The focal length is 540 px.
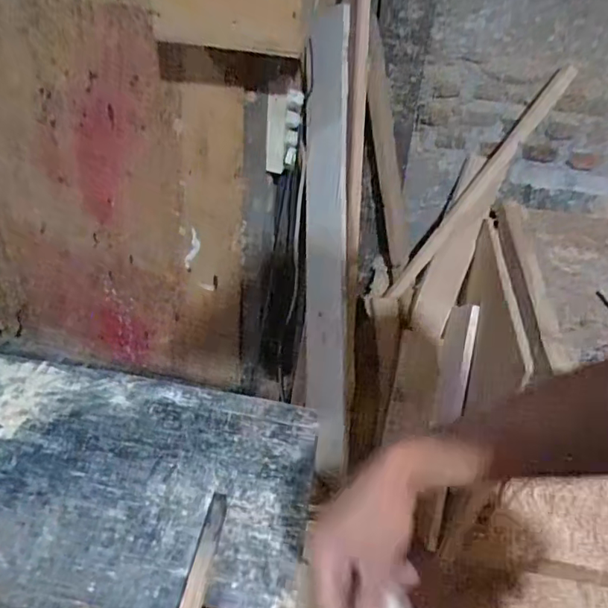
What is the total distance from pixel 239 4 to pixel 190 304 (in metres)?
0.854

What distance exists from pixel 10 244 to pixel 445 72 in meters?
1.267

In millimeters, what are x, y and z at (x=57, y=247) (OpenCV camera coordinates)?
(-693, -158, 1528)

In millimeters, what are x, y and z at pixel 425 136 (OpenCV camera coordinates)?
(309, -427, 1391)

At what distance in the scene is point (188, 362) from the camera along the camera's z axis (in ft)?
5.515

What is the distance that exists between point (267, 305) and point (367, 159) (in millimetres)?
482

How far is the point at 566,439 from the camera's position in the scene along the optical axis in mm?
450

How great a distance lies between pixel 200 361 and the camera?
5.493 feet

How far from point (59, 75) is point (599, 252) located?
1.265 meters

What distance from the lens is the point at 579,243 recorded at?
1.241 metres

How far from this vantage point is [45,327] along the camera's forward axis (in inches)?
67.45

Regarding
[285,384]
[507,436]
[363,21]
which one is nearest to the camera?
[507,436]

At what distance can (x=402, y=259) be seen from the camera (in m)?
1.536

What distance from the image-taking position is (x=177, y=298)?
1542 millimetres

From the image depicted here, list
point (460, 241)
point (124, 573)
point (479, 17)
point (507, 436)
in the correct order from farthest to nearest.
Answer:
point (460, 241) > point (479, 17) > point (124, 573) > point (507, 436)

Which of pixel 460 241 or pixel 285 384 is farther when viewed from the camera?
pixel 285 384

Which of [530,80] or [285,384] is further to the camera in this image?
[285,384]

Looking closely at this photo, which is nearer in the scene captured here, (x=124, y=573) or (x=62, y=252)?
(x=124, y=573)

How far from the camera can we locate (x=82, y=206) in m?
1.416

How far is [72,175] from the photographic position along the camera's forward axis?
1366mm

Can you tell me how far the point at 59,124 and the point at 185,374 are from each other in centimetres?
80.7

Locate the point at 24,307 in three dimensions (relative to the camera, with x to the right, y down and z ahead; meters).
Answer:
(-0.848, 0.010, 1.656)

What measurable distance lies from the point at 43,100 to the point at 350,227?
80.0 cm
